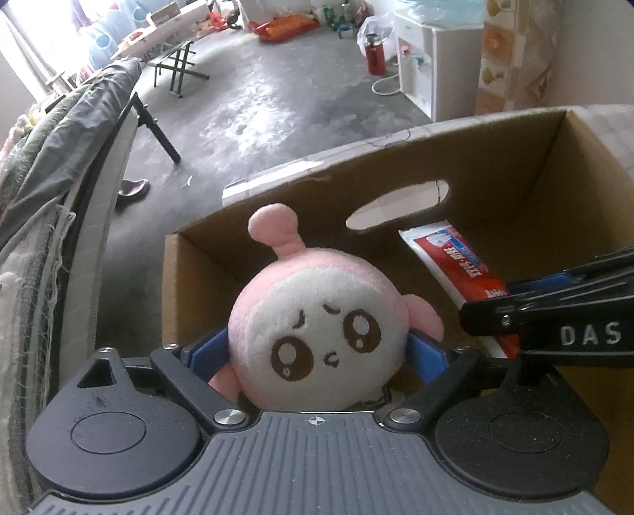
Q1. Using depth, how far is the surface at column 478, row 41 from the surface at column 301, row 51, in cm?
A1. 112.1 cm.

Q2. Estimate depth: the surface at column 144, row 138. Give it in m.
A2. 1.296 m.

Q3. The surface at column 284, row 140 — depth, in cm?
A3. 97.0 cm.

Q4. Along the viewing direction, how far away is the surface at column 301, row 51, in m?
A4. 1.344 m.

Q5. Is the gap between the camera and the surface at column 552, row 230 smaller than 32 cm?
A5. Yes.

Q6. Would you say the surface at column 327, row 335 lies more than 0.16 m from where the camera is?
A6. No.

